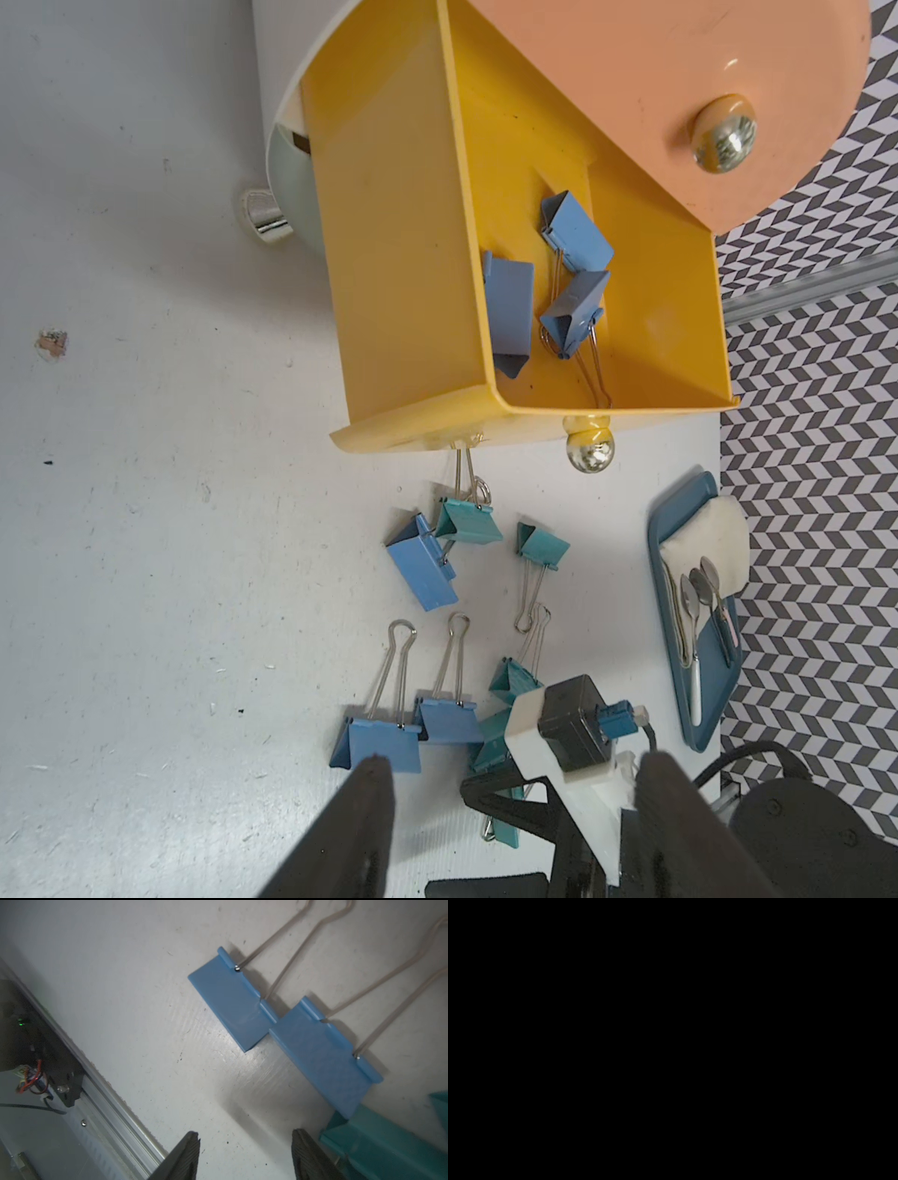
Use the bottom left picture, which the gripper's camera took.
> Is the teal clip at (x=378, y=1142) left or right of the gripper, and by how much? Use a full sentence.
Relative to the jaws, the side-to-side position of the teal clip at (x=378, y=1142) is 58 mm to the right.
